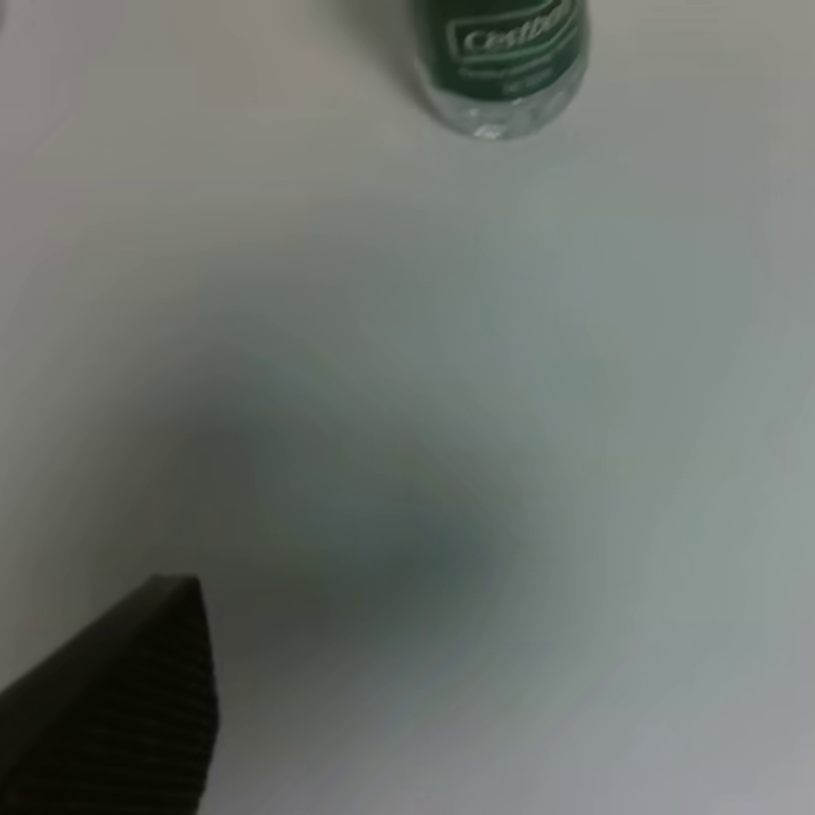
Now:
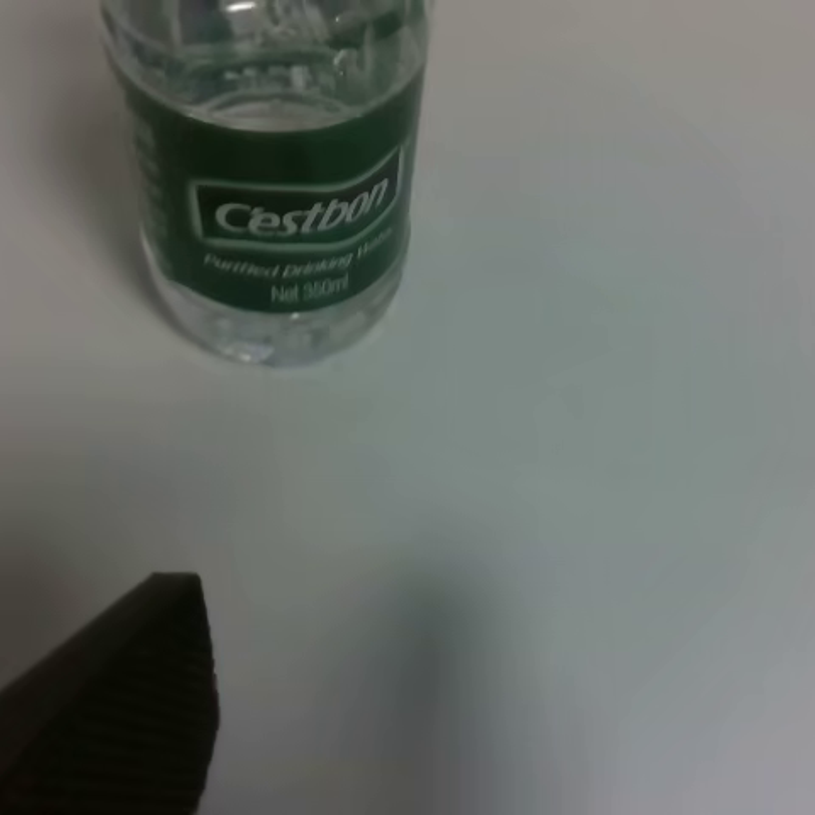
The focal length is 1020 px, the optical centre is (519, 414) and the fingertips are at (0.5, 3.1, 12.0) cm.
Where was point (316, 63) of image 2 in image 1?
out of view
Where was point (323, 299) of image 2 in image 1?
[537, 86]
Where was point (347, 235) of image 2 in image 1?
[547, 38]
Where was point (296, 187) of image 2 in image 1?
[513, 14]
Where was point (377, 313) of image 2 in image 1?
[574, 89]
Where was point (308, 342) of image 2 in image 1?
[528, 119]
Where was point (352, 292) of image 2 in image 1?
[555, 77]
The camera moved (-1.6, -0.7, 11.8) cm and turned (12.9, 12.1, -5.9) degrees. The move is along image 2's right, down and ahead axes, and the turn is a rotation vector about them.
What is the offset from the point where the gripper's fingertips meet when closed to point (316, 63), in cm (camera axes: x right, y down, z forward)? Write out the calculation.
Match in image 1: out of view, so can't triangulate
Estimated depth ≈ 17.6 cm
Right of the camera = (x − centre x) × depth ÷ focal length = (316 − 519) × 17.6 ÷ 1020 = -3.5 cm
Down from the camera = (y − centre y) × depth ÷ focal length = (63 − 414) × 17.6 ÷ 1020 = -6.1 cm
From the fingertips = (right, down, depth) − fingertips = (-3.5, -6.1, 17.6) − (0.5, 3.1, 12.0) = (-4.0, -9.2, 5.6) cm
If I closed now, would that point be between the fingertips? no
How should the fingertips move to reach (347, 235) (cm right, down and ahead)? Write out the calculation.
Match in image 1: (547, 38)
Lens distortion: small, but the parallax is too slight for a reliable depth
Estimated depth ≈ 20.9 cm
Right of the camera = (x − centre x) × depth ÷ focal length = (347 − 519) × 20.9 ÷ 1020 = -3.5 cm
Down from the camera = (y − centre y) × depth ÷ focal length = (235 − 414) × 20.9 ÷ 1020 = -3.7 cm
From the fingertips = (right, down, depth) − fingertips = (-3.5, -3.7, 20.9) − (0.5, 3.1, 12.0) = (-4.0, -6.8, 8.9) cm
If I closed now, would that point be between the fingertips? no
